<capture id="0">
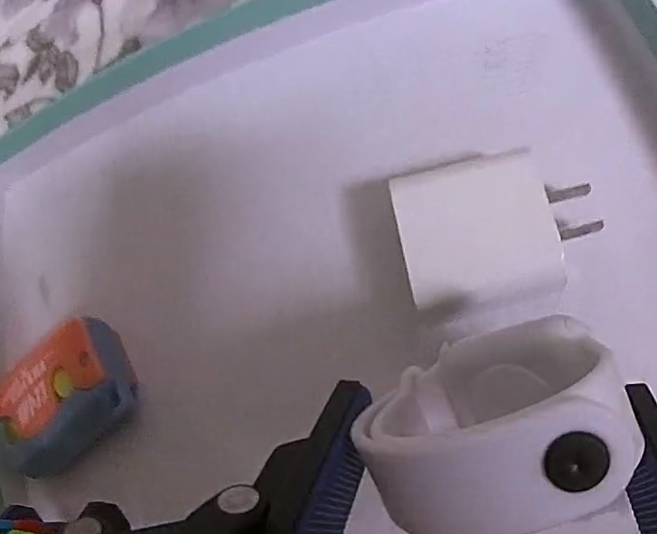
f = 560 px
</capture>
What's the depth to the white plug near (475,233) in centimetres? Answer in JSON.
{"estimate_cm": 14.3}
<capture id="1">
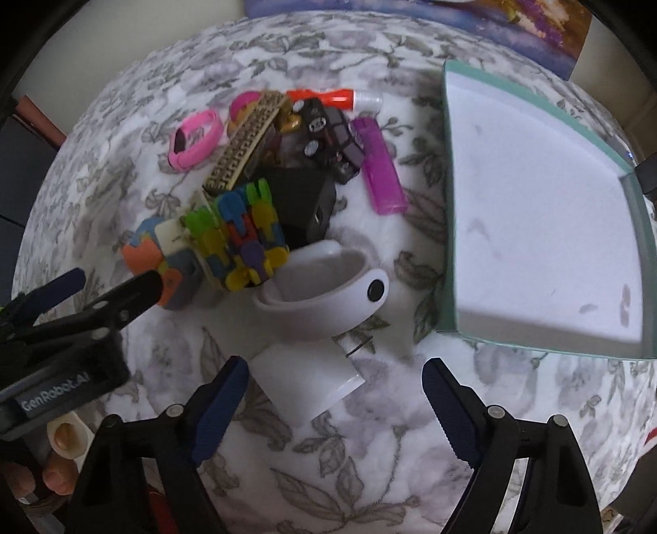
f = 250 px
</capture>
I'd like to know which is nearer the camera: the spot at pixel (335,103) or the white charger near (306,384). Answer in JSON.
{"estimate": "white charger near (306,384)"}
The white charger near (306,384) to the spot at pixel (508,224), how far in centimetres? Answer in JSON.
{"estimate_cm": 16.5}
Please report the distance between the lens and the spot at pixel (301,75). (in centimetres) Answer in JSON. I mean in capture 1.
{"estimate_cm": 18.5}
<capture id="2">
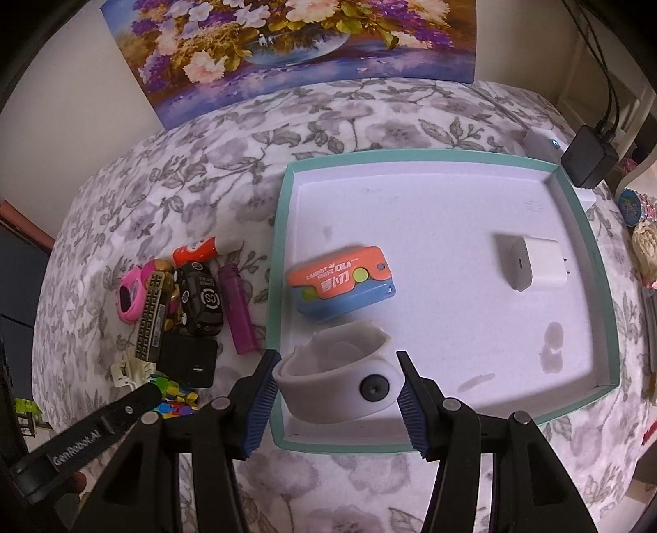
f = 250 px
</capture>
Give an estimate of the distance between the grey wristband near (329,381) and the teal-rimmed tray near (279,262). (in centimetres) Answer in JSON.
{"estimate_cm": 12.4}
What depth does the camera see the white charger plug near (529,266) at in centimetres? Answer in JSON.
{"estimate_cm": 14.5}
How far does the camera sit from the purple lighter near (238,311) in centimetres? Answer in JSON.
{"estimate_cm": 19.8}
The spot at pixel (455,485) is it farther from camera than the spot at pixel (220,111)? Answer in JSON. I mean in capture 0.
{"estimate": false}
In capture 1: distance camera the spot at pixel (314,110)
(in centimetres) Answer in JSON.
{"estimate_cm": 13.7}
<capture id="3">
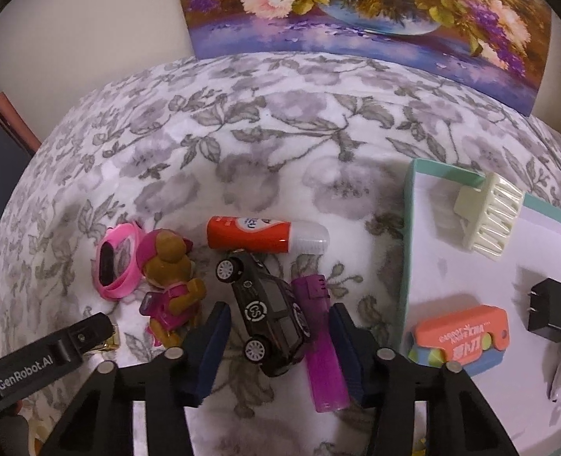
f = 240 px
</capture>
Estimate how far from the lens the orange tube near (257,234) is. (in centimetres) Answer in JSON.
{"estimate_cm": 14.1}
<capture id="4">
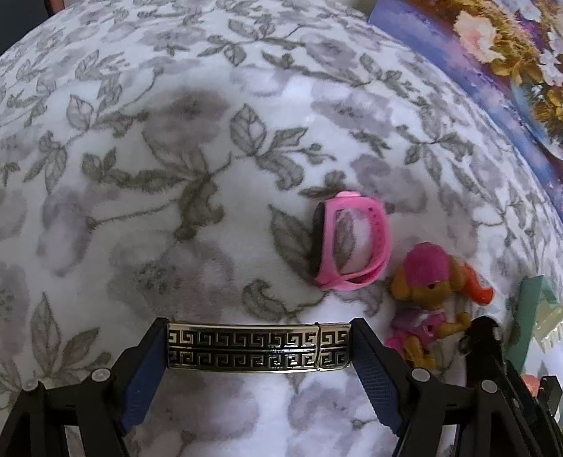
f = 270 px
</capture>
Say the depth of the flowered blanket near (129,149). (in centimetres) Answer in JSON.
{"estimate_cm": 15.9}
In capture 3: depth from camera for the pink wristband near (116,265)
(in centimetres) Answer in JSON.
{"estimate_cm": 17.1}
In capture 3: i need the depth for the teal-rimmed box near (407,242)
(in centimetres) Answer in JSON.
{"estimate_cm": 12.3}
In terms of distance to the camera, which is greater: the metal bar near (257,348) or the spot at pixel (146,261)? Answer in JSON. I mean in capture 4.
{"estimate": "spot at pixel (146,261)"}
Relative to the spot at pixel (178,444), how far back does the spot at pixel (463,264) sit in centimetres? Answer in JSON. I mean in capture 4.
{"estimate_cm": 5.3}
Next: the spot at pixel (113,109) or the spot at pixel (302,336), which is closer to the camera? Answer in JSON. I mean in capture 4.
{"estimate": "spot at pixel (302,336)"}
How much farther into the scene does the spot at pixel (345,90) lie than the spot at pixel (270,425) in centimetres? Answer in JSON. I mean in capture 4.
{"estimate_cm": 7.9}
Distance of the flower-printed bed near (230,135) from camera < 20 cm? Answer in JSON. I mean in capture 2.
{"estimate": false}
